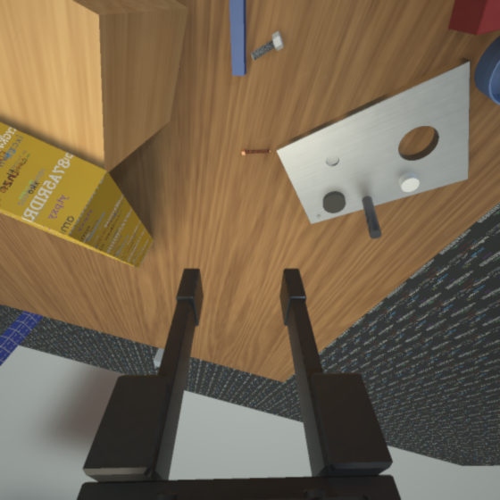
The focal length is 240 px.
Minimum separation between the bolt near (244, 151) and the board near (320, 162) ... 8 mm
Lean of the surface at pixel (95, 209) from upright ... 0 deg
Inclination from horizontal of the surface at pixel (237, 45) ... 0 deg
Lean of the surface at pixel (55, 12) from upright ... 90 deg
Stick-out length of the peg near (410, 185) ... 11 mm
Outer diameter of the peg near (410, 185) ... 15 mm
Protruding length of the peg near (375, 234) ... 56 mm
